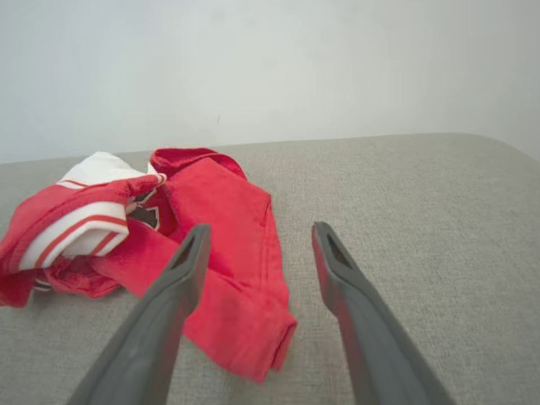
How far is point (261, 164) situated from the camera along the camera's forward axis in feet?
1.18

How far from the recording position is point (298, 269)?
208mm

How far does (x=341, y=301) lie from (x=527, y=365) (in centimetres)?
14.6

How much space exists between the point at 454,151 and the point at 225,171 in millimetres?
308

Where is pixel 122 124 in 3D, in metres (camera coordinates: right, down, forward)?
(-0.327, -0.173, 0.620)

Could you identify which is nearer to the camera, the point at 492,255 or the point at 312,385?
the point at 312,385

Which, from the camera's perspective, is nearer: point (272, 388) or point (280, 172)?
point (272, 388)

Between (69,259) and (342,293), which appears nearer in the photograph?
(342,293)

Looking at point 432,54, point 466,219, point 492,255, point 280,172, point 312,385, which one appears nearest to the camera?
point 312,385

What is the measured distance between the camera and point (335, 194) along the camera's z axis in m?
0.28

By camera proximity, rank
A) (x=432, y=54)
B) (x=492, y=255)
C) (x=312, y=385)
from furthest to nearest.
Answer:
(x=432, y=54)
(x=492, y=255)
(x=312, y=385)

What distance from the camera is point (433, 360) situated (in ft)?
0.48

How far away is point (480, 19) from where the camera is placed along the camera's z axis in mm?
474

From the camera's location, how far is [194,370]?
153mm

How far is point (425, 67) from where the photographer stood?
519 millimetres

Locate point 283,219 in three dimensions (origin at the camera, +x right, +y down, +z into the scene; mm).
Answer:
(13, 16, 258)

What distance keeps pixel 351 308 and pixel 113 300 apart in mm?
190

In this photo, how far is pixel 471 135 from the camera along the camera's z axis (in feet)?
1.44

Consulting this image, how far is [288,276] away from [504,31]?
0.60m

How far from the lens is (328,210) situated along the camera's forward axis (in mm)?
262

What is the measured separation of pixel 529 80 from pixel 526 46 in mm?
63

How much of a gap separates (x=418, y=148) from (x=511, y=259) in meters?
0.21

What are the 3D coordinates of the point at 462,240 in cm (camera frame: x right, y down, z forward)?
(15.6, 3.1, 21.7)
